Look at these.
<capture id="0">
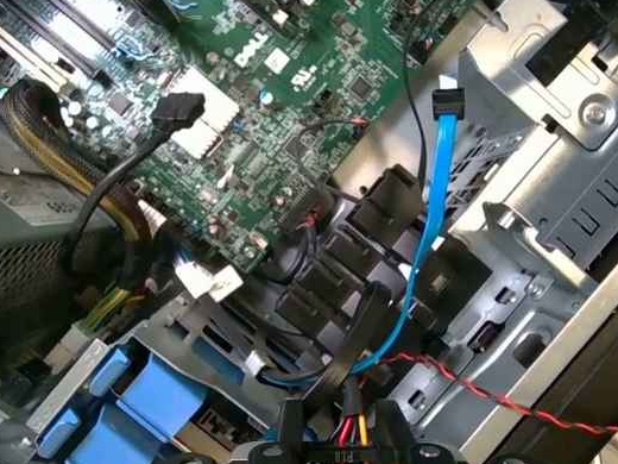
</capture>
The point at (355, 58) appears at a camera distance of 313 mm.
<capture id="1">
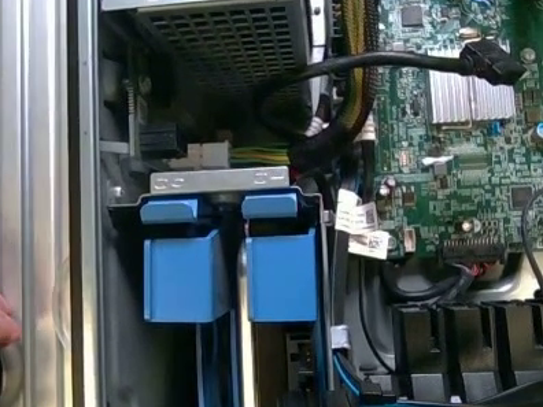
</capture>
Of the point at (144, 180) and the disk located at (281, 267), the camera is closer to the disk located at (281, 267).
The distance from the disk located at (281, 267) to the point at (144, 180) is 61 mm.
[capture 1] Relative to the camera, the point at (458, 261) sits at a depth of 289 mm.
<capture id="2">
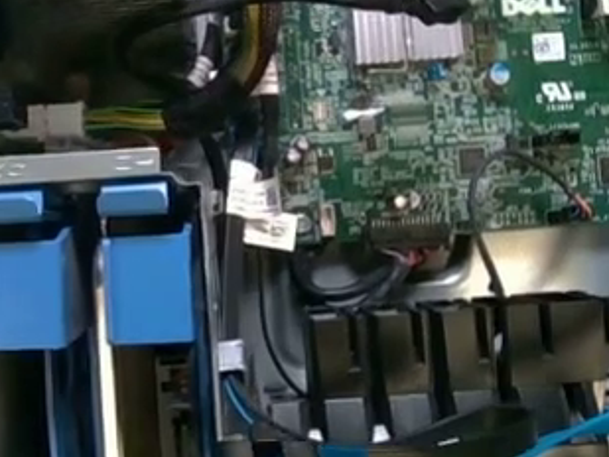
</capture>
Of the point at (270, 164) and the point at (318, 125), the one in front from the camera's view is the point at (270, 164).
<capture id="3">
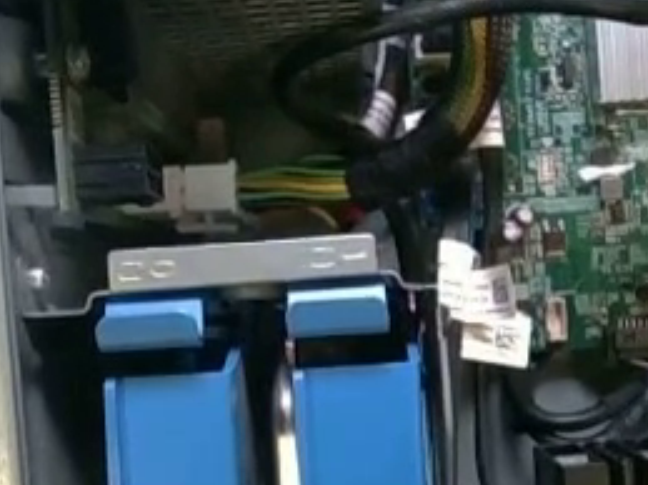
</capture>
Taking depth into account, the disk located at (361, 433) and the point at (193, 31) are 102 mm apart.
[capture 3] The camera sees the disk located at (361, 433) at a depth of 161 mm.
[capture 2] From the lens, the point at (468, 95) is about 332 mm away.
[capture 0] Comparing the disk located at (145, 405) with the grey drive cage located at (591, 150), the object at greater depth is the grey drive cage.
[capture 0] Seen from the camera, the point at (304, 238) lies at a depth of 310 mm.
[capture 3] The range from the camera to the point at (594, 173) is 298 mm.
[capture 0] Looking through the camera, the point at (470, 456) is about 173 mm away.
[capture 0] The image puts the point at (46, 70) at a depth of 290 mm.
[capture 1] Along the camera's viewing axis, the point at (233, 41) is 196 mm out.
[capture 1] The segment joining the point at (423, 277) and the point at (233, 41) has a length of 174 mm.
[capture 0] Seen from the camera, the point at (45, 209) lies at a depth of 231 mm.
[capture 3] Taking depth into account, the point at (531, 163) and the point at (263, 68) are 92 mm apart.
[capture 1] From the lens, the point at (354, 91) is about 232 mm away.
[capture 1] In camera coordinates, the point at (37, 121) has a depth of 352 mm.
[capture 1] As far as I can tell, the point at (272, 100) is 256 mm from the camera.
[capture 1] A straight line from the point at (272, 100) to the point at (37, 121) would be 181 mm long.
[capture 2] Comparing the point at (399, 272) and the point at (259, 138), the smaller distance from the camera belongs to the point at (259, 138).
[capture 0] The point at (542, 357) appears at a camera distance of 171 mm.
